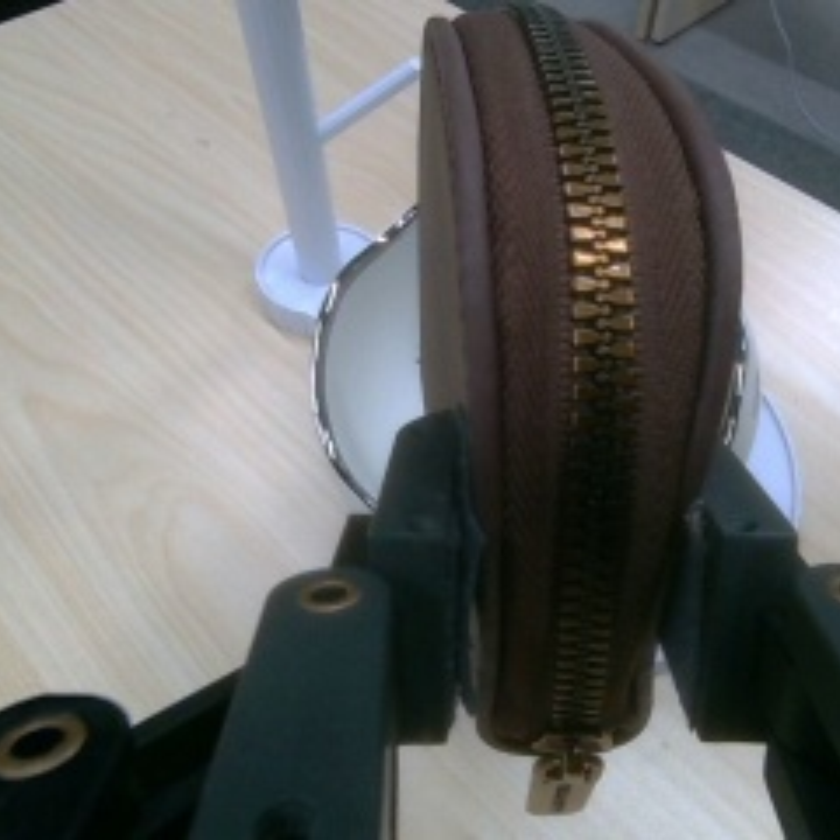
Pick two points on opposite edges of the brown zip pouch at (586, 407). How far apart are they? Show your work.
Physical span ~ 2.7 cm
Edges: (464, 411), (727, 404)
Apparent span = sqrt((727 - 464)**2 + (411 - 404)**2) = 263 px
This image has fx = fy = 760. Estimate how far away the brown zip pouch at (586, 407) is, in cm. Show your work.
Distance = focal length * physical span / apparent span = 760 * 2.7 / 263 = 7.8 cm
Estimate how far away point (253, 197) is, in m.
0.388
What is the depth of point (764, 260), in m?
0.377
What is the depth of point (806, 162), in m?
1.561
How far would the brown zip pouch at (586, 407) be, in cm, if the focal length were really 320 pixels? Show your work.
Distance = focal length * physical span / apparent span = 320 * 2.7 / 263 = 3.3 cm
